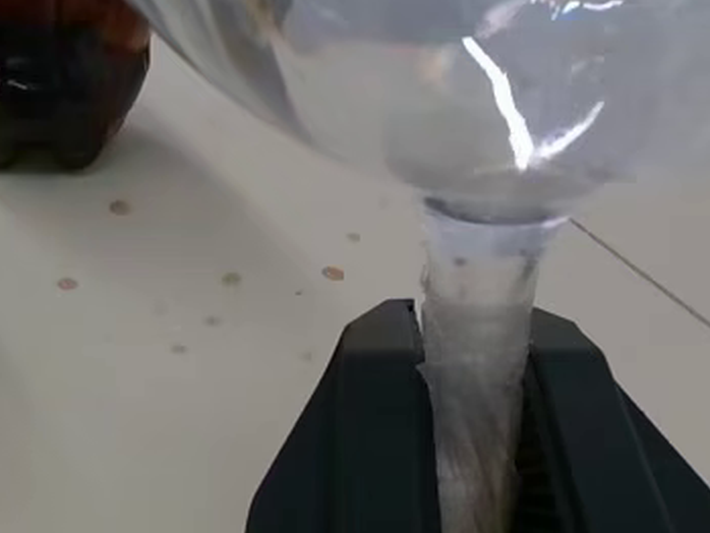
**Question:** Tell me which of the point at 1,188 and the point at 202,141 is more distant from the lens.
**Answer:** the point at 202,141

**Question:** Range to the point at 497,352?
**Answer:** 72 millimeters

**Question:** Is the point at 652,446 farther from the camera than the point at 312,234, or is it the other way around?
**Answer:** the point at 312,234

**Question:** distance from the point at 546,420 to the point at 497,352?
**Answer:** 7 millimeters

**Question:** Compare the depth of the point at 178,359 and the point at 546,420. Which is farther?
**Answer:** the point at 178,359

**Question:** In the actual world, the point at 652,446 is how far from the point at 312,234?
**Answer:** 201 millimeters

